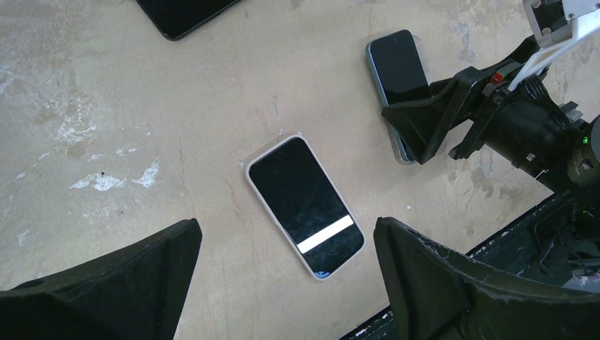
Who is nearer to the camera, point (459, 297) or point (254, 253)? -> point (459, 297)
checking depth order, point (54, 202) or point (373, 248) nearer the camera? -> point (54, 202)
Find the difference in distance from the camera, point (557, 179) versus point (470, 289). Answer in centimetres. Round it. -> 17
